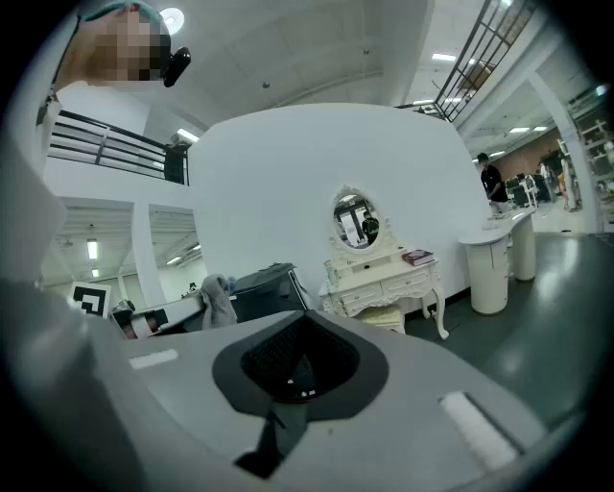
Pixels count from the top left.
How far back from the lens is the spot at <240, 123>? I need it in m. Number only.
1.77
Find the distance between the spot at <328, 245> and the camera. I need it in m. Number only.
1.50
Report the depth value at the spot at <388, 231>. I need it in m. Number only.
1.33
Which is the closer of the two, the spot at <400, 273> or the spot at <216, 252>?
spot at <400, 273>
please estimate depth for the spot at <323, 254>
I need it in m. Number only.
1.51
Give me the range from the camera to the spot at <352, 294>. I need it in m. Number only.
1.06
If you measured straight from the spot at <240, 123> to the spot at <328, 245> with a ruler, what would you get? I need it in m. Number only.
2.28
Give an estimate of the distance between the spot at <216, 252> and the spot at <352, 294>. I need it in m. Number only.
1.89
